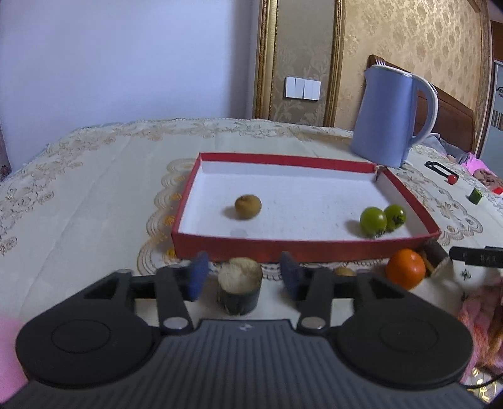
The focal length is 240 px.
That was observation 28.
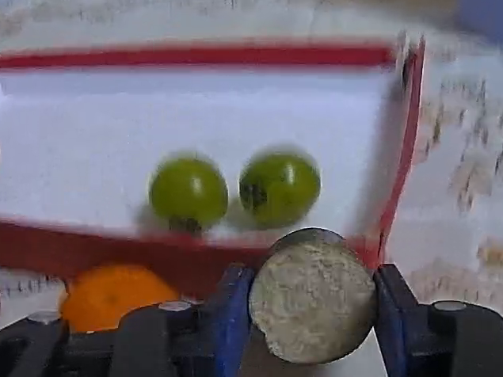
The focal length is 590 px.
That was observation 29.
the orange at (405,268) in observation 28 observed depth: 174mm
